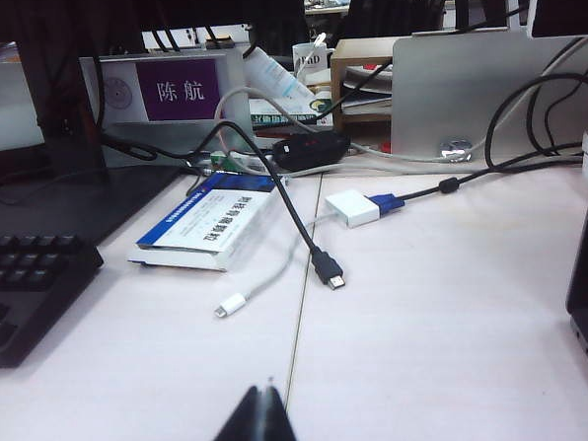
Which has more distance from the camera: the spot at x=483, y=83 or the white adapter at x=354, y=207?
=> spot at x=483, y=83
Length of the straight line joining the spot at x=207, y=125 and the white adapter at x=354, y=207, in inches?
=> 10.4
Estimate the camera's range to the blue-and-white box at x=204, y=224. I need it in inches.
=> 18.1
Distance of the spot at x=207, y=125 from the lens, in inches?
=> 24.8
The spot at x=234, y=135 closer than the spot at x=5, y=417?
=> No.
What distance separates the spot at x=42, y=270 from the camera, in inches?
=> 15.0
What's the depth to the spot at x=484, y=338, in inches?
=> 12.5
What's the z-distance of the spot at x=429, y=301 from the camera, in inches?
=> 14.1
